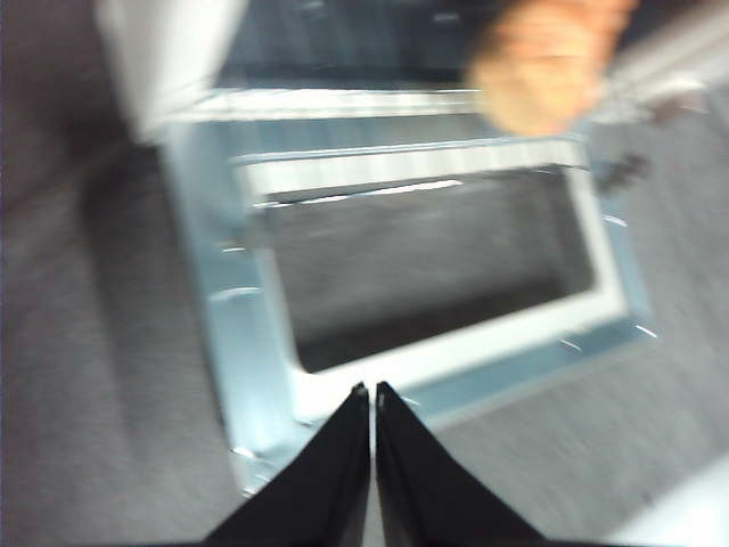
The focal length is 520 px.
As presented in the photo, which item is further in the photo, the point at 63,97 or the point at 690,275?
the point at 690,275

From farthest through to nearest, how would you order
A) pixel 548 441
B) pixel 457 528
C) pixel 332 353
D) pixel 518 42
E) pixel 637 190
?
pixel 637 190 > pixel 548 441 > pixel 332 353 > pixel 518 42 > pixel 457 528

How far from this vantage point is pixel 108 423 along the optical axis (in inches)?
9.26

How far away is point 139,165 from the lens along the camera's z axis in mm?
261

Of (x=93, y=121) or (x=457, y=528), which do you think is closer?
(x=457, y=528)

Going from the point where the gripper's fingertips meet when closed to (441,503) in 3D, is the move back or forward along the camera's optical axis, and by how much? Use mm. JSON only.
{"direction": "back", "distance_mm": 51}

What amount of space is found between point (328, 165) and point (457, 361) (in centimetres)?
12.6

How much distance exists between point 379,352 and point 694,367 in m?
0.306

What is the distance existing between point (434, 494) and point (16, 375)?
0.219 metres

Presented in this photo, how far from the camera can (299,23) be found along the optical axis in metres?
0.300

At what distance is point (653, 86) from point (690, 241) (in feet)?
0.646

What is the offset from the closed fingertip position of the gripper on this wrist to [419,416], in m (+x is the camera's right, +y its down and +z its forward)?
(0.023, 0.042, 0.138)

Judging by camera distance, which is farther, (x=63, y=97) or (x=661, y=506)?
(x=661, y=506)

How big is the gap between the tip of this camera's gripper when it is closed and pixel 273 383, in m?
0.120

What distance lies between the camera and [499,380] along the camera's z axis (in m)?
0.291

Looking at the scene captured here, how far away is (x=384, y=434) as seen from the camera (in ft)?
0.306

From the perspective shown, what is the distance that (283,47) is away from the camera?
0.292 metres

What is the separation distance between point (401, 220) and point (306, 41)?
11.9 centimetres

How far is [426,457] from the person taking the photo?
84 mm

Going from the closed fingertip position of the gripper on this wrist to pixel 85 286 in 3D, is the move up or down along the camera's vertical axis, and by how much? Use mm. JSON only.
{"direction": "up", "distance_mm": 24}

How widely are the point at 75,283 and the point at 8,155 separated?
0.065m

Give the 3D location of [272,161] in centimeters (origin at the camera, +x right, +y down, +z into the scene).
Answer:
(-5.0, -5.6, 25.6)

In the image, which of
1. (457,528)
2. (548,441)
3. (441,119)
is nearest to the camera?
(457,528)

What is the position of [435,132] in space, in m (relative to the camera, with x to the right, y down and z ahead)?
(0.037, -0.085, 0.310)

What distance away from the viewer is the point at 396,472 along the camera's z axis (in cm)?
8.1

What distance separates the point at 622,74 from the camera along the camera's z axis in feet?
1.056

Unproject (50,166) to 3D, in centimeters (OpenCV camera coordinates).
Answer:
(-15.0, -5.0, 24.2)
